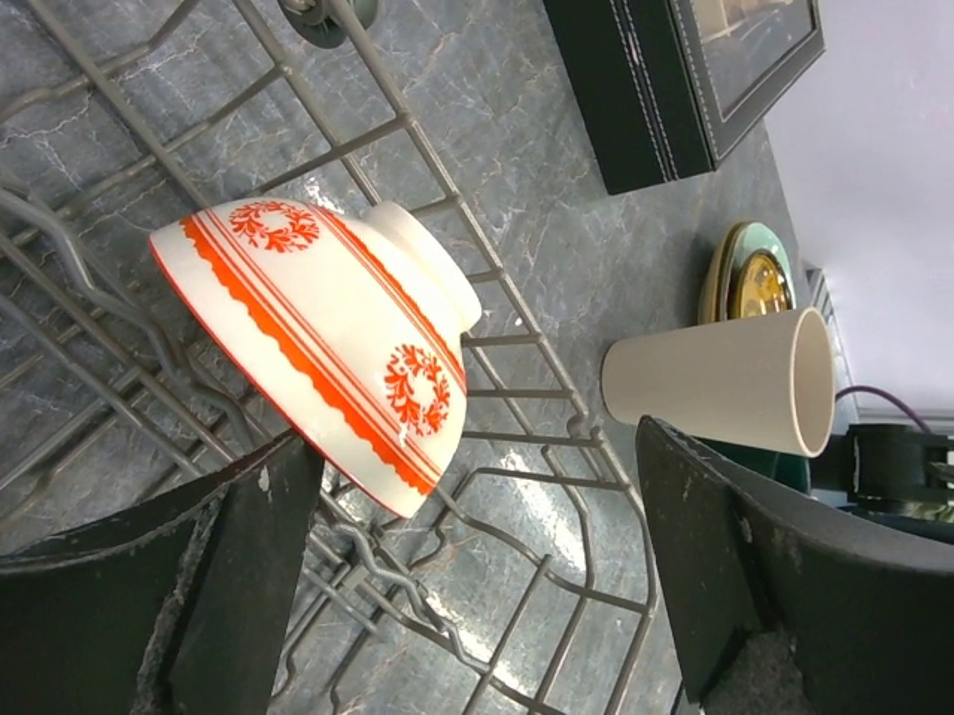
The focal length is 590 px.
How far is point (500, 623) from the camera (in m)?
0.327
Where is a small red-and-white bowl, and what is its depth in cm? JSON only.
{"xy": [321, 335], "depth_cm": 13.6}
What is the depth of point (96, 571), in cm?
6.2
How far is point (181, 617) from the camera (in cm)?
7.9
